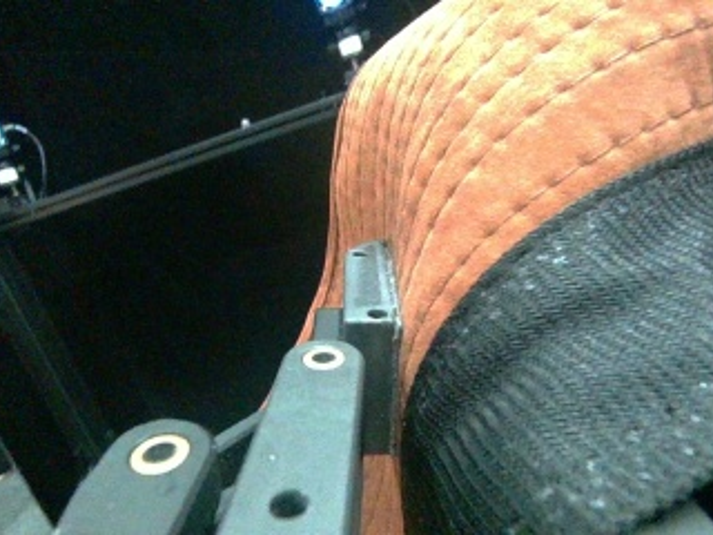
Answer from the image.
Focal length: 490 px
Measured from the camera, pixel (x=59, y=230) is 123.1 centimetres away.
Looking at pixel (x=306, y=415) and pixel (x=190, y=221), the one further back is pixel (x=190, y=221).
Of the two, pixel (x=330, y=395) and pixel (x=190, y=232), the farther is pixel (x=190, y=232).
